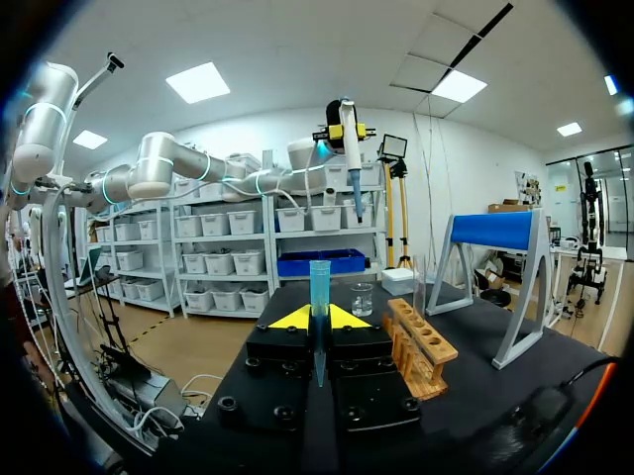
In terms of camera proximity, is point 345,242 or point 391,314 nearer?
point 391,314

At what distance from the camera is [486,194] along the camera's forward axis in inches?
103.96

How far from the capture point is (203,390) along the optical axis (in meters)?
0.906

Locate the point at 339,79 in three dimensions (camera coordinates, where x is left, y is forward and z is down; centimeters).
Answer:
(-20.5, 190.5, -170.9)

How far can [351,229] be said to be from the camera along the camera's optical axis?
2038mm

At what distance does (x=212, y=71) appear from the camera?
1.416m

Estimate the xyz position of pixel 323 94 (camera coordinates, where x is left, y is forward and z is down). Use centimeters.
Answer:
(-2.9, 220.2, -169.7)

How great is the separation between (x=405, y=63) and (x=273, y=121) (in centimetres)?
182.1

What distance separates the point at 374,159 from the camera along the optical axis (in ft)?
8.373

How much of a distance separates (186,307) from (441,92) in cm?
409.1

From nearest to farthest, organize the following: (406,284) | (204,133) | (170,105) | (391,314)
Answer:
(391,314) → (406,284) → (170,105) → (204,133)

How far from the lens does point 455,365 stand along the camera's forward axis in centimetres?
25.6

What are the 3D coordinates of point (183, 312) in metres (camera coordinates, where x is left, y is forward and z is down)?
(1.647, 1.974, 0.975)

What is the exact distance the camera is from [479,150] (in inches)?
103.66

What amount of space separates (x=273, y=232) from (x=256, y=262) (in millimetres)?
357

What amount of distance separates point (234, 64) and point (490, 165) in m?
4.063

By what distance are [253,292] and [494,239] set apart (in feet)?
7.200

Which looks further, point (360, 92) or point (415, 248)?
point (415, 248)

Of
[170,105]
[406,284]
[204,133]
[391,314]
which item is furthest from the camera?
[204,133]

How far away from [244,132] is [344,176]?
5.145 ft

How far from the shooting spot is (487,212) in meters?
2.640

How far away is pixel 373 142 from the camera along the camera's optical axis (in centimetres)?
255.0
